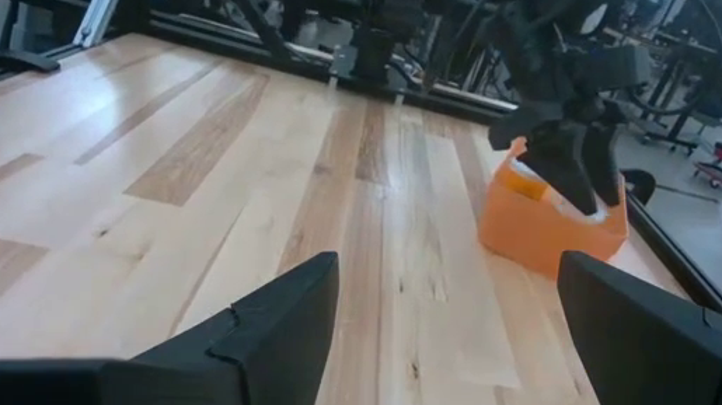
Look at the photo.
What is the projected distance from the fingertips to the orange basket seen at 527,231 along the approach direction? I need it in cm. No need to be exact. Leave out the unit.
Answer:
28
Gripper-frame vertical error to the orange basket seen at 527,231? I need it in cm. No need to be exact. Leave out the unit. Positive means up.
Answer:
-13
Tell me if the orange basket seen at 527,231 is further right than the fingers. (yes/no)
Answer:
Yes.
